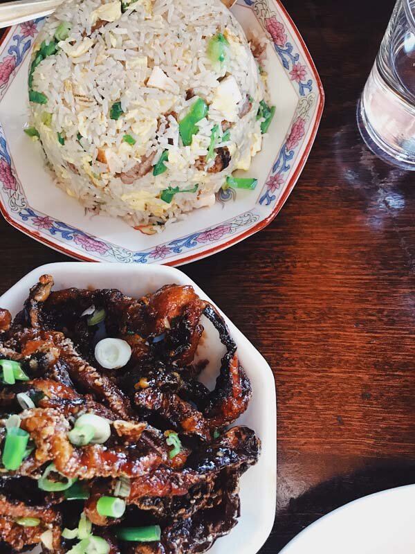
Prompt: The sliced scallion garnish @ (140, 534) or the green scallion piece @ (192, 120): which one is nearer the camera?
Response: sliced scallion garnish

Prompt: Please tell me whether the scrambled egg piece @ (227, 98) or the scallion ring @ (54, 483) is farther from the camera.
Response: scrambled egg piece

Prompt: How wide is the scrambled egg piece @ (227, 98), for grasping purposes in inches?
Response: 0.8

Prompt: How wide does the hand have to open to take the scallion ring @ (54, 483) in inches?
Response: 0.6

